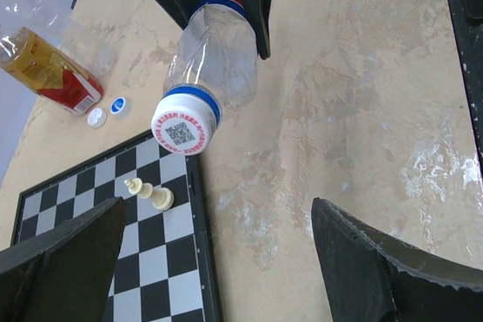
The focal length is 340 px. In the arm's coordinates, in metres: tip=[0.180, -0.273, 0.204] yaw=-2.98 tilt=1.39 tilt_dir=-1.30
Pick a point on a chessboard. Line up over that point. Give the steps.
Chessboard: pixel (163, 308)
Where the gripper would land: (328, 276)
Offset right in the image ≈ -0.158 m
Offset up in the image ≈ -0.021 m
Image right, in the arm's axes = (cos(yaw), sin(yaw)) = (cos(-2.98), sin(-2.98)) = (-0.987, -0.161)
Image up, in the arm's axes = (-sin(yaw), cos(yaw)) = (0.161, -0.987)
Move = offset right · image right + offset up · image up = -0.158 · (-0.987, -0.161) + (-0.021) · (0.161, -0.987) = (0.153, 0.046) m
Goal = tip + move = (0.180, -0.273) + (0.153, 0.046) = (0.333, -0.227) m
Length of the move = √(0.153² + 0.046²) = 0.160 m
Already lined up (within 0.02 m)? 0.160 ≥ 0.02, so no
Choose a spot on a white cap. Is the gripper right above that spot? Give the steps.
White cap: pixel (184, 120)
Where the gripper would land: (328, 276)
Offset right in the image ≈ -0.008 m
Offset up in the image ≈ 0.038 m
Image right, in the arm's axes = (cos(yaw), sin(yaw)) = (cos(-2.98), sin(-2.98)) = (-0.987, -0.161)
Image up, in the arm's axes = (-sin(yaw), cos(yaw)) = (0.161, -0.987)
Move = offset right · image right + offset up · image up = -0.008 · (-0.987, -0.161) + 0.038 · (0.161, -0.987) = (0.014, -0.036) m
Goal = tip + move = (0.180, -0.273) + (0.014, -0.036) = (0.194, -0.309) m
Length of the move = √(0.014² + (-0.036)²) = 0.039 m
Lined up (within 0.02 m)? 0.039 ≥ 0.02, so no
